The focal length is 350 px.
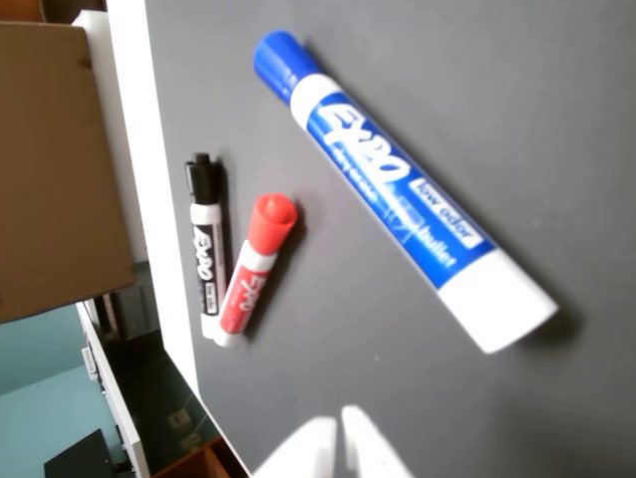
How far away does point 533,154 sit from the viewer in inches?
3.20

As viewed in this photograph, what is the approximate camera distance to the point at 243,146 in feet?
0.59

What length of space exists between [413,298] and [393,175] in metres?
0.04

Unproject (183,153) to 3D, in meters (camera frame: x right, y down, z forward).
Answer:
(-0.096, -0.061, 0.249)

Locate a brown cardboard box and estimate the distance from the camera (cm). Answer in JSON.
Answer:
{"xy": [52, 170], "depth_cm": 54.9}

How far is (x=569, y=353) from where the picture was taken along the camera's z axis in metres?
0.08

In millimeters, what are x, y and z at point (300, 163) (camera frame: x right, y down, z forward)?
(-7, -32, 147)

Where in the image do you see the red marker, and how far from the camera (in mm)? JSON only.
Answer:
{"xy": [256, 268], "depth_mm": 171}

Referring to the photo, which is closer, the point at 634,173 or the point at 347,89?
the point at 634,173

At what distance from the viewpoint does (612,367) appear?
0.08 m

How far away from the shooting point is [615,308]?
75 mm

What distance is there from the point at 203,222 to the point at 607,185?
186 mm

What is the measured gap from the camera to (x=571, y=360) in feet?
0.28

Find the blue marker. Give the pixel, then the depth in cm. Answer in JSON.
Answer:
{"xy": [398, 190], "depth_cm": 9.2}

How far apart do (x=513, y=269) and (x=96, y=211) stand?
676mm

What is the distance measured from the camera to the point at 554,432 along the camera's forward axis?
0.296 ft

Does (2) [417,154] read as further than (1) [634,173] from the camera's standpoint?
Yes

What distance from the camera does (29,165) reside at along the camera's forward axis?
52.9 cm

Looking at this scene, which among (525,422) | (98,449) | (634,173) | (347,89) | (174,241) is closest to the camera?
(634,173)

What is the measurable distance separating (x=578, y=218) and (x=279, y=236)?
0.11 m
